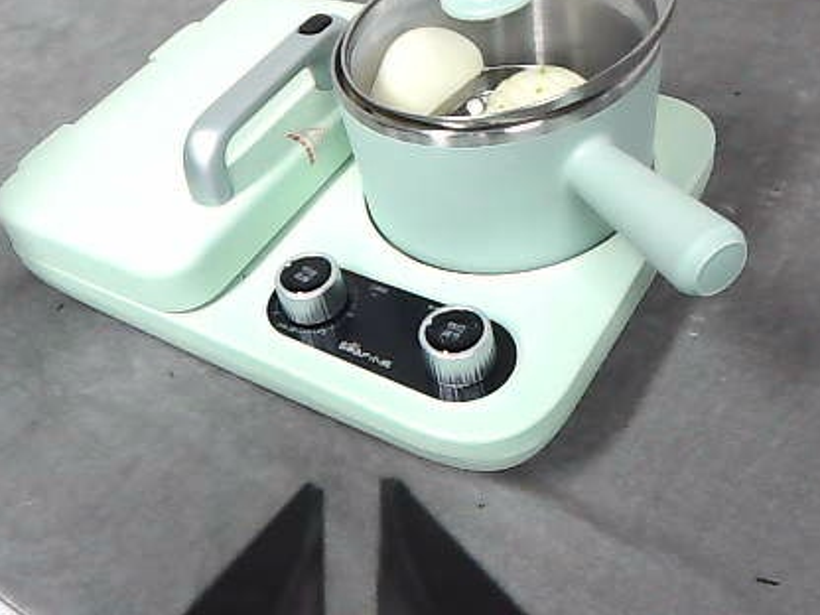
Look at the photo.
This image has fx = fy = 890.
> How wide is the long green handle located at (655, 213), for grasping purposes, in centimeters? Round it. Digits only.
3
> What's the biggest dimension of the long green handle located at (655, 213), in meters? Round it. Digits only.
0.09
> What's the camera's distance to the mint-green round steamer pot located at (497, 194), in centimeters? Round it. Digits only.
40
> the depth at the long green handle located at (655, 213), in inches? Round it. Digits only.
14
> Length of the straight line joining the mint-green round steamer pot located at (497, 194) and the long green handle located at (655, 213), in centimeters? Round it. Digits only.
7
